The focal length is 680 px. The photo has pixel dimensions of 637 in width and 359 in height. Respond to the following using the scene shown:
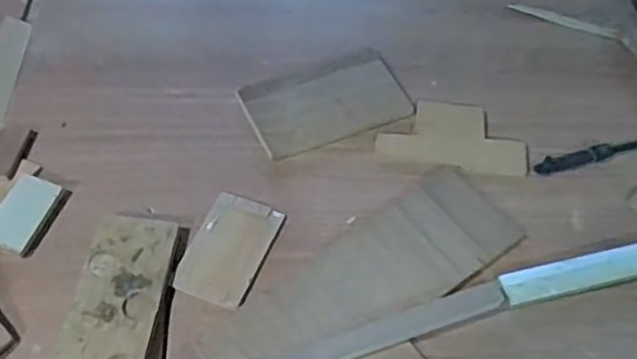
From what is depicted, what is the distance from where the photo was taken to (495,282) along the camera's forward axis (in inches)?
30.71

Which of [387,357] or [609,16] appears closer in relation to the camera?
[387,357]

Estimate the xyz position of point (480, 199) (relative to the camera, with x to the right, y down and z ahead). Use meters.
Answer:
(0.202, 0.025, 0.848)

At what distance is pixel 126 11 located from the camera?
3.438 feet

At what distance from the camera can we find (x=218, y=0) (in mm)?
1054

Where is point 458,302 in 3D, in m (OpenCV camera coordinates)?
(0.157, 0.138, 0.765)

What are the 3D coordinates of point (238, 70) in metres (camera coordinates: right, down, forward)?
(-0.113, -0.155, 0.962)

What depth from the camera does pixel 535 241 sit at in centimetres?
83.0

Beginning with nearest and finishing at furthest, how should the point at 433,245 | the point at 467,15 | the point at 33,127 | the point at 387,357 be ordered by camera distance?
the point at 387,357, the point at 433,245, the point at 33,127, the point at 467,15

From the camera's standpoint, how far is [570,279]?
0.77 m

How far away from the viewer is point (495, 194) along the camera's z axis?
85.3 centimetres

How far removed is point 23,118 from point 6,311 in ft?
0.93

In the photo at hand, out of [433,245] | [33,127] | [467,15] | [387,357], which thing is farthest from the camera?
[467,15]

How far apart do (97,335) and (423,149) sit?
463mm

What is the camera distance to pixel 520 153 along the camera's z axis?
907 millimetres

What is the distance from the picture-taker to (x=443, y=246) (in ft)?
2.65

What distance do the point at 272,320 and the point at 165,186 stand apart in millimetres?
228

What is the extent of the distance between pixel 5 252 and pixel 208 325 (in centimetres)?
25.1

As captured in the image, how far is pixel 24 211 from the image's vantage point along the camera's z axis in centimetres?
80.7

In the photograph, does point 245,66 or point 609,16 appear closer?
point 245,66

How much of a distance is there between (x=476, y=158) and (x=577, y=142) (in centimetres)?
14.7

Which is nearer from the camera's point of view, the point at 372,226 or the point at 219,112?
the point at 372,226

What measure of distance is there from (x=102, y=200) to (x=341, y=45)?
1.326 feet
